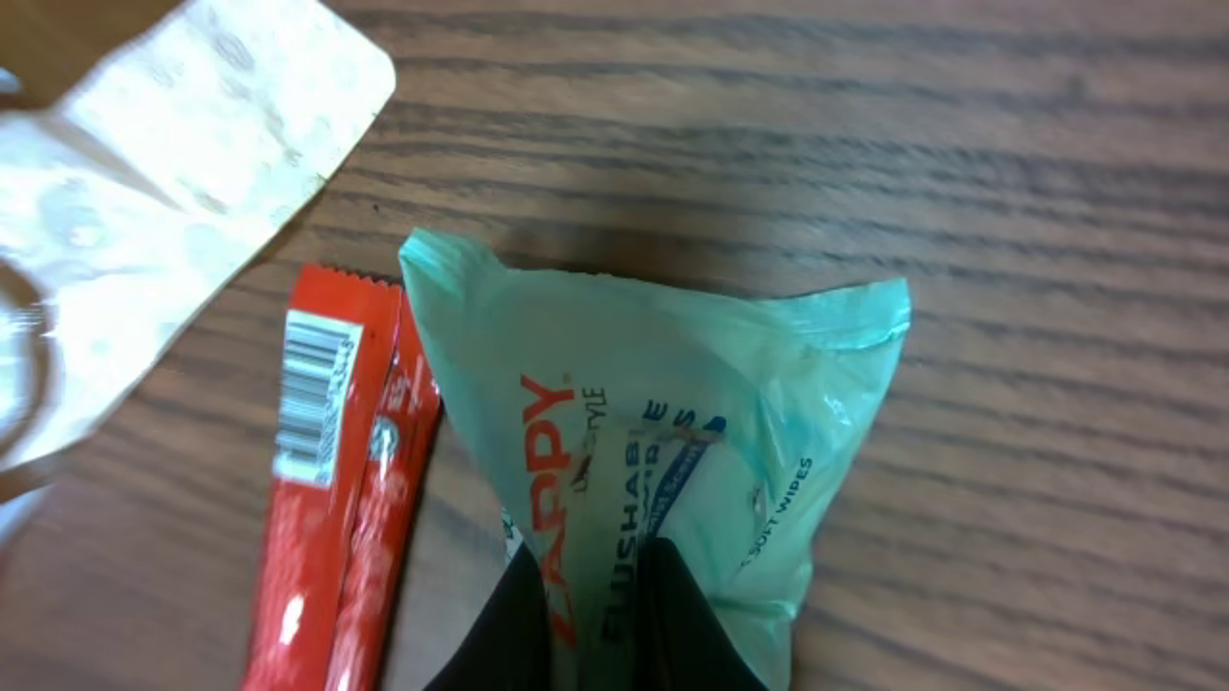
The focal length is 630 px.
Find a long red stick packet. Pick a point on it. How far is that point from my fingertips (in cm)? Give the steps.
Where the fingertips would meet: pixel (607, 571), depth: about 9.5 cm
Long red stick packet: pixel (360, 396), depth: about 12.0 cm
Forward = object depth - fingertip depth = 12.0 - 9.5 = 2.5 cm
Right of the fingertips: about -4.8 cm
Down from the fingertips: about -2.4 cm
Straight-line distance = sqrt(forward^2 + right^2 + down^2) = sqrt(2.5^2 + (-4.8)^2 + (-2.4)^2) = 5.9 cm
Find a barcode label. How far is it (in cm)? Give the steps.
Location: (321, 338)
Edge pixels: (294, 481), (326, 317)
Size in the image = sqrt((326 - 294)^2 + (481 - 317)^2) = 167 px
Real size: about 3.3 cm
Distance = focal length * real size / size in the image = 630 * 3.3 / 167 = 12.4 cm
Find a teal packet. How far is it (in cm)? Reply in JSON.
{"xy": [663, 405], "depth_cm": 10.4}
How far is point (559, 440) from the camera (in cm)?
9.5
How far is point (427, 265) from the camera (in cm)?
10.9
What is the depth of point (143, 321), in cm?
12.8
